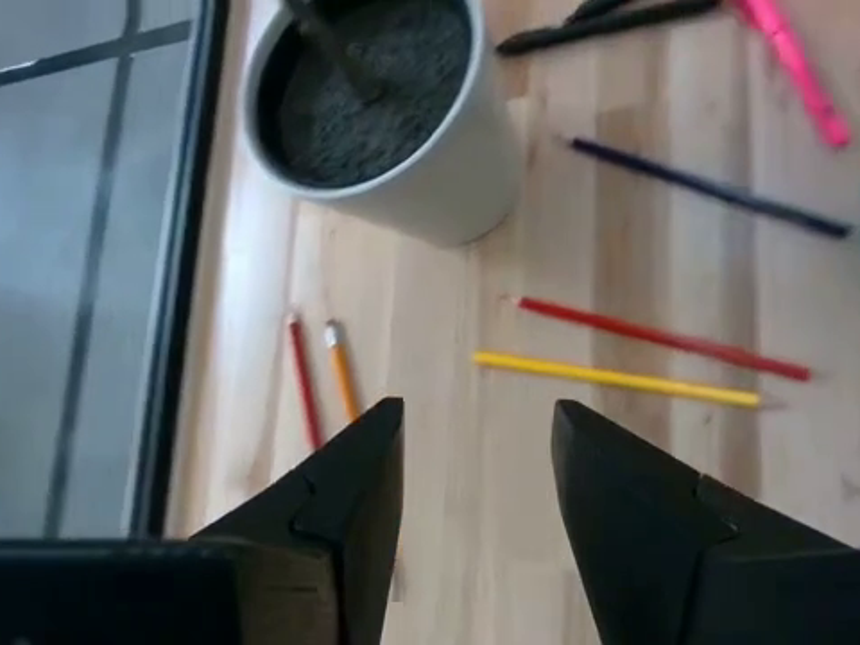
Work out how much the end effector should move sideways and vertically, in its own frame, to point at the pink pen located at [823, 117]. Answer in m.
Go 0.201m to the right and 0.056m up.
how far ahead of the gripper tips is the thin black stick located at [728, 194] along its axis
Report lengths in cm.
23.8cm more.
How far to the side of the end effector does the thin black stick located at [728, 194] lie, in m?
Close to 0.155m to the right.
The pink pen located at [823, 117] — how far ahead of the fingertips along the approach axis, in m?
The pink pen located at [823, 117]: 0.238m.
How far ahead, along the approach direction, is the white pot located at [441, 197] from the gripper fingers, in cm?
The white pot located at [441, 197] is 20.5cm ahead.
